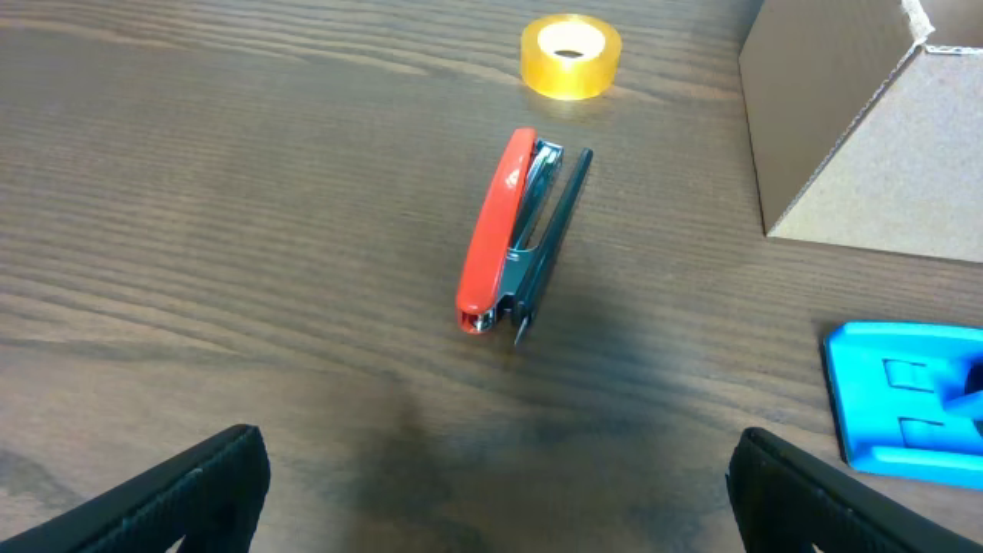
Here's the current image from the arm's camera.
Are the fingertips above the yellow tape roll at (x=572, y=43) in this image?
no
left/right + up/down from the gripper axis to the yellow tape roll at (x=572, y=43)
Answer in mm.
right 43 millimeters, then up 67 millimeters
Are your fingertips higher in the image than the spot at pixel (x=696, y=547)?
yes
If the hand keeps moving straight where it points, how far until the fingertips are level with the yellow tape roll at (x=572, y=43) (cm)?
~24.1 centimeters
